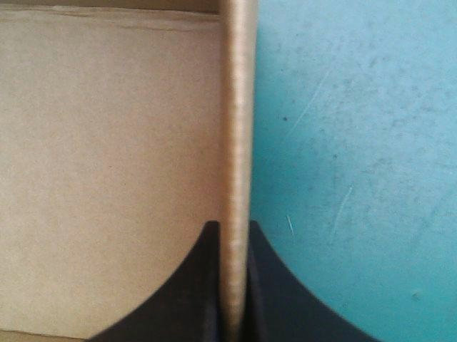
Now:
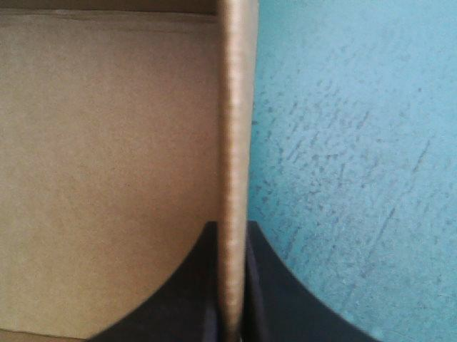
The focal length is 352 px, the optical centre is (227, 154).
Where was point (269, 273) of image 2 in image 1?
on the gripper
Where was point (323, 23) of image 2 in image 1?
out of view
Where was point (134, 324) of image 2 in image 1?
on the gripper
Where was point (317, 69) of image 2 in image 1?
out of view
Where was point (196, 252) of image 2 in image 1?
on the gripper
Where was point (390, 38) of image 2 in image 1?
out of view
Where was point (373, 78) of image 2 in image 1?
out of view
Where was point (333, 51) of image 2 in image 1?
out of view
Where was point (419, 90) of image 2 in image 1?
out of view
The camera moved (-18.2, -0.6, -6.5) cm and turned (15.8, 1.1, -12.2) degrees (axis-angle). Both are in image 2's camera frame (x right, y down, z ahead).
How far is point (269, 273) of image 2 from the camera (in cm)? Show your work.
Same point in image 1: it moves with the camera, so can't triangulate
Estimated depth ≈ 8.5 cm
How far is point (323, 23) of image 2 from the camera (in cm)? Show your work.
Same point in image 1: out of view, so can't triangulate
Estimated depth ≈ 26.9 cm
